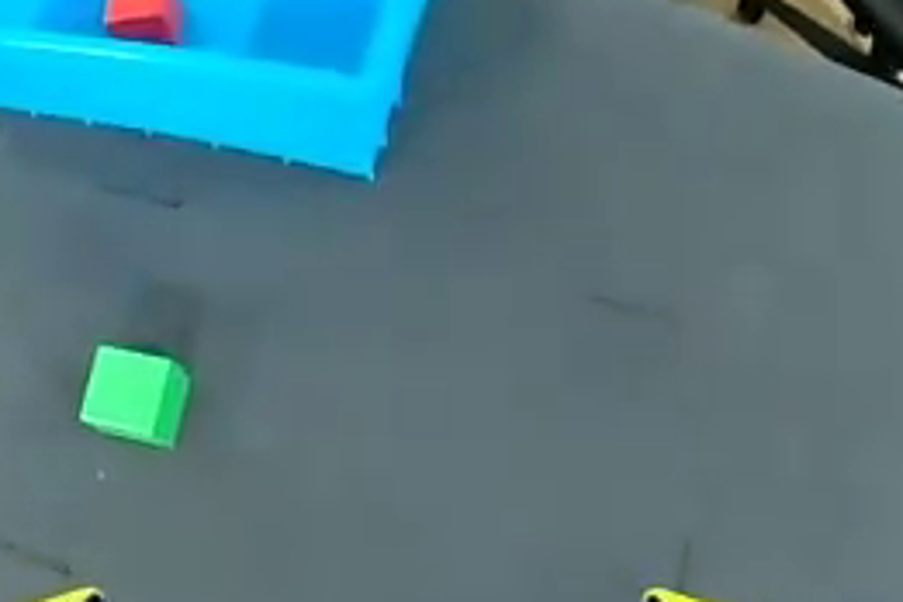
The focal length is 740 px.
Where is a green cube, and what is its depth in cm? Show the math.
Location: (136, 389)
Endpoints: (125, 439), (146, 355)
Apparent span = sqrt((146 - 125)**2 + (439 - 355)**2) = 87 px
True span ~ 3.1 cm
Distance = focal length * true span / apparent span = 740 * 3.1 / 87 = 26.4 cm
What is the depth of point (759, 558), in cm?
26.2
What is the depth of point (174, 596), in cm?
25.7
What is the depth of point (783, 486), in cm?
27.0
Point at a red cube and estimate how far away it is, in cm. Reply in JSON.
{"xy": [143, 5], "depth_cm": 29.8}
